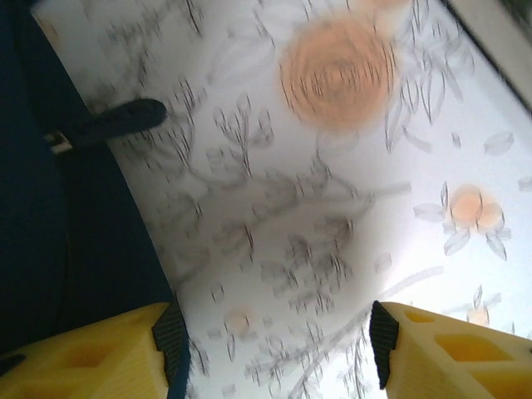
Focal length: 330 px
Side of the loose strap near (116, 120) with respect to the end effector: left or right?
Answer: Left
Please report the up or down distance, in the wrist camera image, between the gripper's pointing line and the loose strap near (116, 120). (Unit: centimeters) Round it. Don't use digits.
Answer: Up five centimetres
Along the line the hand is pointing, how far ahead of the fingertips does the loose strap near (116, 120) lie (centimeters)? Round it. Don't use digits.
Answer: Three centimetres
